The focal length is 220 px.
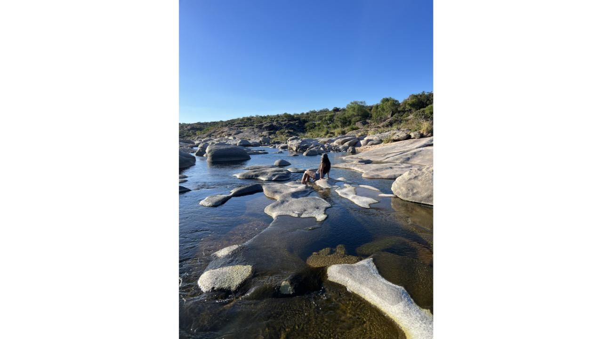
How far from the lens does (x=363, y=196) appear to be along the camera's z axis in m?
4.35

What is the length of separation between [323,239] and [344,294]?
0.91 metres

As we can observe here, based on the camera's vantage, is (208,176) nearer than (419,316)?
No

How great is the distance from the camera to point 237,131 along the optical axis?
36.2 m

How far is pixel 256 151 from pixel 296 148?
3064mm

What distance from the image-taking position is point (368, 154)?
11.2m

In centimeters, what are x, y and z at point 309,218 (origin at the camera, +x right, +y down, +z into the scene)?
(5, 73, 324)

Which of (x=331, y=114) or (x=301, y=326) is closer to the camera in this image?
(x=301, y=326)

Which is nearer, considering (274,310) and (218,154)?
(274,310)

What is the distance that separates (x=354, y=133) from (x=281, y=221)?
22.5m

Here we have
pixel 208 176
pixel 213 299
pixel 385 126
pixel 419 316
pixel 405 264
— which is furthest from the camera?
pixel 385 126

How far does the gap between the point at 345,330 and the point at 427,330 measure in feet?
1.66

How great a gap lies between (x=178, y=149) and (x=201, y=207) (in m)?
3.20

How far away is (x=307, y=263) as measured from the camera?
7.03ft

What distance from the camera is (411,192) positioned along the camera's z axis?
4027mm

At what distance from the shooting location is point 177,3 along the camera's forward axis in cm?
104

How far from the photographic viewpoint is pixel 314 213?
3369 millimetres

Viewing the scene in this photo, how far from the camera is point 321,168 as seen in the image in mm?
5980

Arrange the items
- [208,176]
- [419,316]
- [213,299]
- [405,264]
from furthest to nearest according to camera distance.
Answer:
[208,176], [405,264], [213,299], [419,316]

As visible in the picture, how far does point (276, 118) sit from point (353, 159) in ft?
143

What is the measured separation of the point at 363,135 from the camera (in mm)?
21562

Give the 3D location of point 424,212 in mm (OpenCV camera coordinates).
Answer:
(1928, 694, 3527)

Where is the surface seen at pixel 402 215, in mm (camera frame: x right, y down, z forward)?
(1488, 710, 3350)
